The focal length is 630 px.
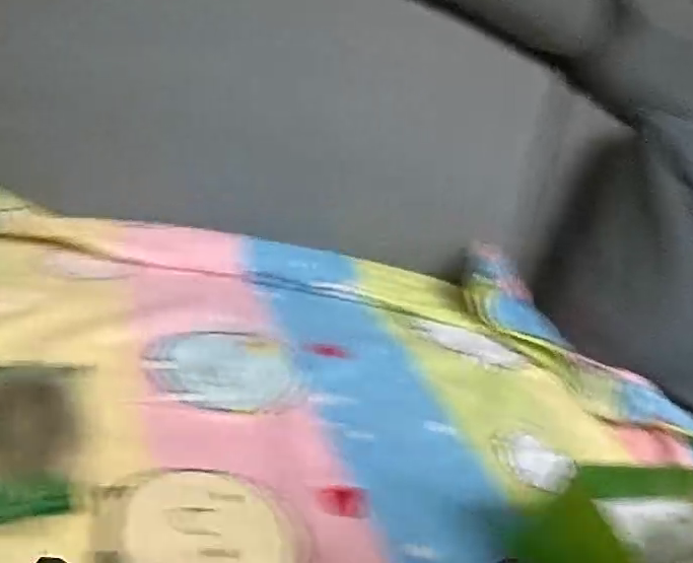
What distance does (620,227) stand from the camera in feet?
2.296

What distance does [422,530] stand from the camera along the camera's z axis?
344 millimetres

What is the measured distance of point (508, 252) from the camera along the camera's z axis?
0.777m

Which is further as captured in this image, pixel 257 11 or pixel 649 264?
pixel 649 264

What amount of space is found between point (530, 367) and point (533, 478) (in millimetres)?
194

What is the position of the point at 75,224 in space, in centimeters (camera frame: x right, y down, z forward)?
(-24.2, -5.8, 53.0)

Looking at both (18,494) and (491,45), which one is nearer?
(18,494)

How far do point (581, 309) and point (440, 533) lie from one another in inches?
17.70

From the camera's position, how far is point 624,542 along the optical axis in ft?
0.918

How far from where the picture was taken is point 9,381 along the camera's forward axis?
0.259 metres

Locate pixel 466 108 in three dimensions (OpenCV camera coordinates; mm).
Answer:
(138, -201, 693)

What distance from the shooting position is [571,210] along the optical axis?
0.784 m

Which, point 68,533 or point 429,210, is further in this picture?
point 429,210

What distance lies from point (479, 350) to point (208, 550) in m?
0.384

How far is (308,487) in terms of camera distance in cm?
34.5

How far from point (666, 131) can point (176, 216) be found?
0.579 metres

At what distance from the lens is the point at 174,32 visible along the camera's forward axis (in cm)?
54.4
